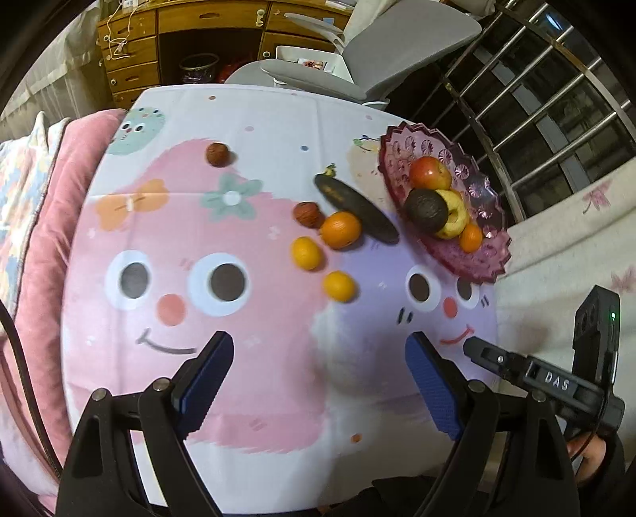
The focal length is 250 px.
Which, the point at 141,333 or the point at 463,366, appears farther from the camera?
the point at 463,366

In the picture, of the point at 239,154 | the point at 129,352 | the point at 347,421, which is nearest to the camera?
the point at 129,352

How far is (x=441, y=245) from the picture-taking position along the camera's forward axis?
33.9cm

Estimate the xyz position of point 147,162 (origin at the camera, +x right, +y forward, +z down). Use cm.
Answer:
(-23.6, 25.6, -15.0)

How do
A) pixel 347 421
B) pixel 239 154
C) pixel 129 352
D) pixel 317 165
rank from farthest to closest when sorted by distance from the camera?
1. pixel 317 165
2. pixel 239 154
3. pixel 347 421
4. pixel 129 352

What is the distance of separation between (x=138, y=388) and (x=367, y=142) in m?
0.485

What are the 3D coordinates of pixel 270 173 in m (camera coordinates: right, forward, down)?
(-0.061, 0.303, -0.128)

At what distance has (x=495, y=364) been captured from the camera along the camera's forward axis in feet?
0.489

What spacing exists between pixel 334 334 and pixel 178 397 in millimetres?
216

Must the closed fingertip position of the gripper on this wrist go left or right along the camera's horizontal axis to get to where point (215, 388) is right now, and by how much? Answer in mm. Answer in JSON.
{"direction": "left", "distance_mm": 41}

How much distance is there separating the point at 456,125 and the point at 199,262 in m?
0.759

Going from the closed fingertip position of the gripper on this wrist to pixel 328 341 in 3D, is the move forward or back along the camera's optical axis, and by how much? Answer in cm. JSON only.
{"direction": "forward", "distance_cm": 13.2}

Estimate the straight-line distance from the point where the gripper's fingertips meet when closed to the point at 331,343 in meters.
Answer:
0.142

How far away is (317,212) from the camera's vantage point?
27.5 cm

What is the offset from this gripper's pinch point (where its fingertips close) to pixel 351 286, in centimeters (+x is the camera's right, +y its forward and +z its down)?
(3.7, 13.1, -1.7)

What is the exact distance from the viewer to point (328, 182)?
0.277 meters

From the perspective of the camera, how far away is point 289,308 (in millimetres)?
261

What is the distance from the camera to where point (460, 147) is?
0.354 m

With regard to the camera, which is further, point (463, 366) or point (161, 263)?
point (463, 366)

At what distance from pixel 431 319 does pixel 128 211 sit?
0.428m

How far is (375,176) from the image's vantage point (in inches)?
13.97

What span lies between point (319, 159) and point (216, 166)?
147 mm

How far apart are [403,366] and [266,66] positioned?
55.7 centimetres

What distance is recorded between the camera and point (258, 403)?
0.732ft

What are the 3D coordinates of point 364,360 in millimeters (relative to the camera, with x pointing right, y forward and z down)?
(55, 268, 105)

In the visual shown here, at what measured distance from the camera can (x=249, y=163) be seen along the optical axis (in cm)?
29.8
